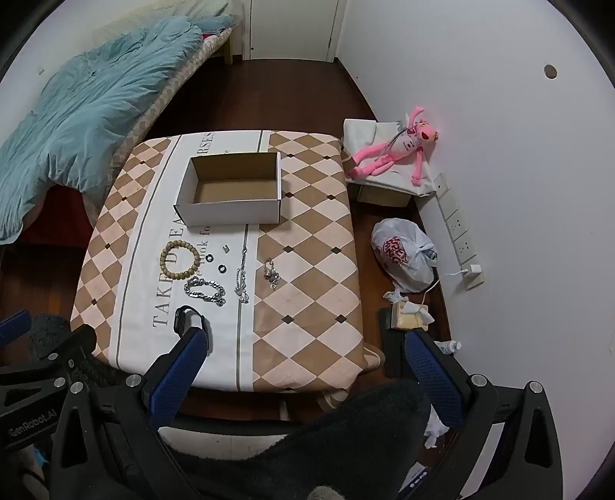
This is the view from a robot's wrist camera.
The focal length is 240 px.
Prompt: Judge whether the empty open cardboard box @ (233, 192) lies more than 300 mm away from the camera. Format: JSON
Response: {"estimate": true}

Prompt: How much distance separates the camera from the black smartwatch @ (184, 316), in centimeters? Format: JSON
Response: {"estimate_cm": 32.6}

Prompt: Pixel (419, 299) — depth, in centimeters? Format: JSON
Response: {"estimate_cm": 85.8}

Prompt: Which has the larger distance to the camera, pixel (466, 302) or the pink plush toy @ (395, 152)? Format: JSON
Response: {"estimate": "pink plush toy @ (395, 152)"}

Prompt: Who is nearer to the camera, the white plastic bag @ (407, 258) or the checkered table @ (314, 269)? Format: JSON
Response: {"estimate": "checkered table"}

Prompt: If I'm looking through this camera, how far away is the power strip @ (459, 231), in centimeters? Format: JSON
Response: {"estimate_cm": 70.2}

